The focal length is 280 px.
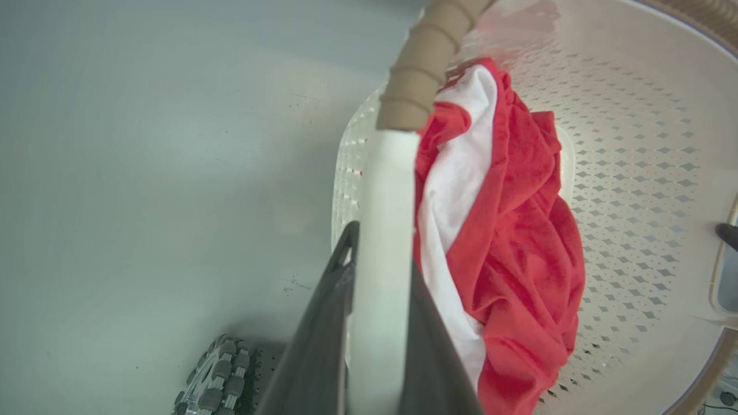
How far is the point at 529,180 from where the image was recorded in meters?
0.156

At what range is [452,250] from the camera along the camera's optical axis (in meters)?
0.141

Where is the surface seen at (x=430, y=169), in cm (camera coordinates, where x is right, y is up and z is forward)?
(3.0, 2.5, 13.6)

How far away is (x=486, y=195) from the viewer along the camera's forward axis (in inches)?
5.57

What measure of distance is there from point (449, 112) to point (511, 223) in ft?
0.243

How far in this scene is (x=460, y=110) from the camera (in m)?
0.133

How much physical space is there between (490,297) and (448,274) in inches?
1.19

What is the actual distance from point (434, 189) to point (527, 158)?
6.6 centimetres

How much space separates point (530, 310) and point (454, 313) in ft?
0.149

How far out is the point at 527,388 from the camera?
0.148m

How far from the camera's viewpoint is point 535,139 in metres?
0.157

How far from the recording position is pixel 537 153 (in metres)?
0.158

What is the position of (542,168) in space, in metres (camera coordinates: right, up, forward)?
(0.098, 0.030, 0.158)

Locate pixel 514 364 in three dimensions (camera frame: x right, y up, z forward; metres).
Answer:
(0.077, -0.077, 0.147)

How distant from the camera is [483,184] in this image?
0.471 ft

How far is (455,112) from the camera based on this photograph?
131mm
